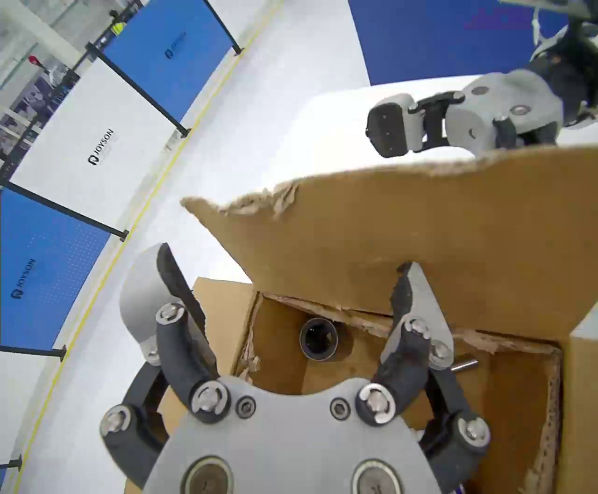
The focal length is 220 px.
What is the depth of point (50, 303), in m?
2.046
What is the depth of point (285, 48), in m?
2.304
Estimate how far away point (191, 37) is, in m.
2.463
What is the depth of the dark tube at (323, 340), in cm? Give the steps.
Actual size ≈ 5.2 cm
Endpoints: (299, 334), (338, 344)
Size in the image = √((338 - 299)² + (344 - 334)²) = 40 px
Depth = focal length · actual size / size in the image = 220 · 5.2 / 40 = 28.6 cm
